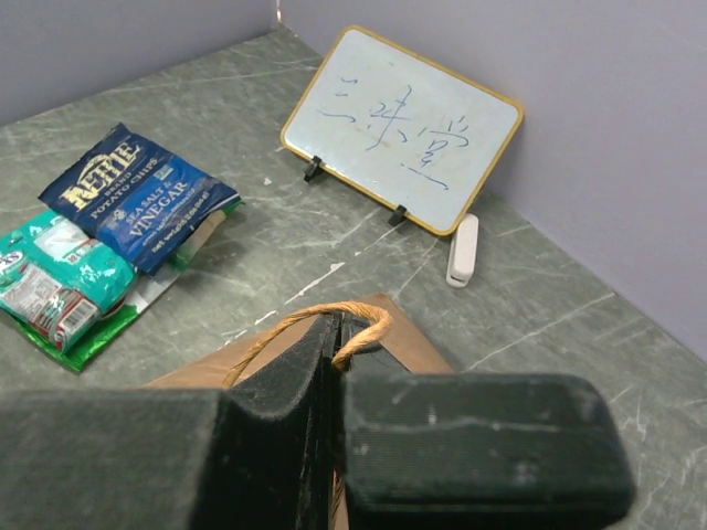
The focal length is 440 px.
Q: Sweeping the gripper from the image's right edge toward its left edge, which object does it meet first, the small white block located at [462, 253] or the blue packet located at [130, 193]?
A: the small white block
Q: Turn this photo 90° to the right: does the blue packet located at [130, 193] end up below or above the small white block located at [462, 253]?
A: above
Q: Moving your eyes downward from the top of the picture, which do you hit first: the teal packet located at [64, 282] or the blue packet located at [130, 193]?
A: the blue packet
